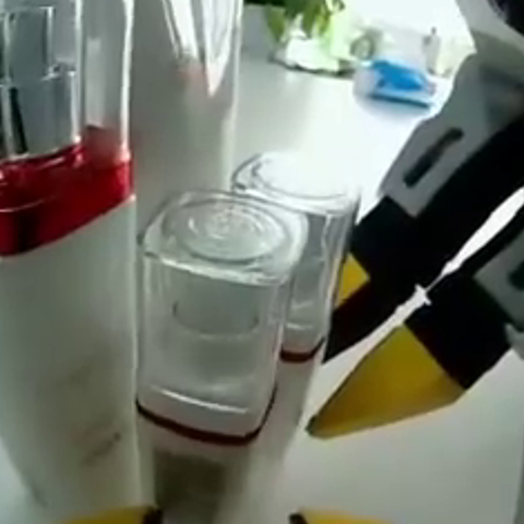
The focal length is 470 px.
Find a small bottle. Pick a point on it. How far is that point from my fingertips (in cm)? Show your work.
Where the fingertips would meet: at (209, 483), depth ~ 12.4 cm
Small bottle: at (217, 250), depth ~ 7.9 cm
Forward = object depth - fingertip depth = 7.9 - 12.4 = -4.5 cm
Right of the fingertips ~ 0.2 cm
Down from the fingertips ~ -5.9 cm
Distance = sqrt(forward**2 + right**2 + down**2) = sqrt((-4.5)**2 + 0.2**2 + (-5.9)**2) = 7.4 cm
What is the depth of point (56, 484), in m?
0.13
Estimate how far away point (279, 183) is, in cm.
10.4
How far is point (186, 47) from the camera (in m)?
0.10
